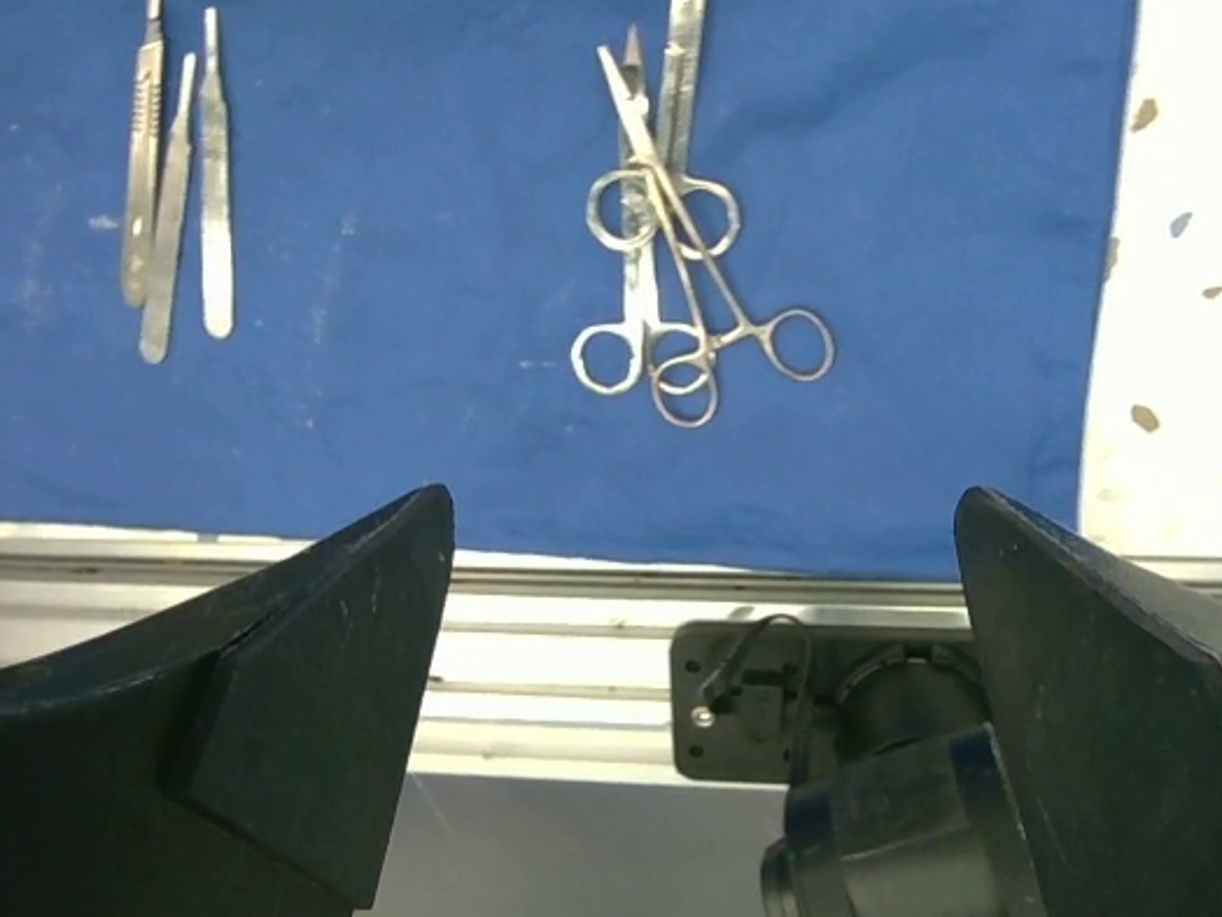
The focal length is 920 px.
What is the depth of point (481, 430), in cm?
36.9
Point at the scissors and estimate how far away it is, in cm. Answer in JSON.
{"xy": [670, 208], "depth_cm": 33.8}
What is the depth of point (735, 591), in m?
0.381
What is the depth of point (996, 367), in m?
0.342
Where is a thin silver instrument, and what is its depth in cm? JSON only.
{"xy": [176, 159], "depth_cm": 35.1}
